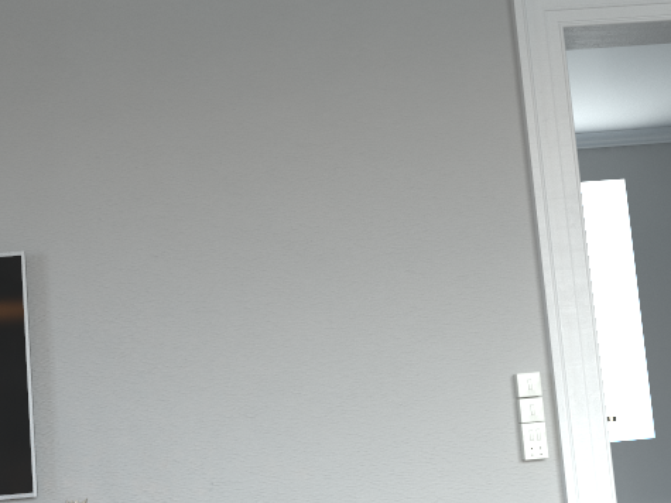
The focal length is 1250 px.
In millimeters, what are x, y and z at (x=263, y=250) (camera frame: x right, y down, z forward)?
(-185, -2, 3220)

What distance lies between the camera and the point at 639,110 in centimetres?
755

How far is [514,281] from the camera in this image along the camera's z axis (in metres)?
3.24

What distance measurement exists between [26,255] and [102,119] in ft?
1.31

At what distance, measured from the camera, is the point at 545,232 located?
10.6 ft

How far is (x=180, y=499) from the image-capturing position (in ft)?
10.3

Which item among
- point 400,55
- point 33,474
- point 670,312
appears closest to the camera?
point 33,474

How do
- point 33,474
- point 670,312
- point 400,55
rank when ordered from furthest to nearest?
point 670,312 → point 400,55 → point 33,474

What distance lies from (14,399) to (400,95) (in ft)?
4.10

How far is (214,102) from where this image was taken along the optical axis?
3.26 m

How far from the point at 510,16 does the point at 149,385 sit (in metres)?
1.36

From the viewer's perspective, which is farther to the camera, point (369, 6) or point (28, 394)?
point (369, 6)

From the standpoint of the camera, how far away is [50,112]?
10.6ft

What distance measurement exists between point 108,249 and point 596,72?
157 inches

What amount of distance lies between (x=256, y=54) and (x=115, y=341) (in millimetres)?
830

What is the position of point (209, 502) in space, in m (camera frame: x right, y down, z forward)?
(-0.31, 0.62, 3.13)

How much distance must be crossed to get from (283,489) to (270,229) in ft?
2.16

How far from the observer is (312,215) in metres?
3.24

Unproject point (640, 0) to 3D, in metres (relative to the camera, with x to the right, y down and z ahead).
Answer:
(0.82, -0.67, 3.34)

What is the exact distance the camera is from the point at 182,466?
3.14 m

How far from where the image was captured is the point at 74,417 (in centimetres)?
314

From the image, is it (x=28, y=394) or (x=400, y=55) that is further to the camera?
(x=400, y=55)
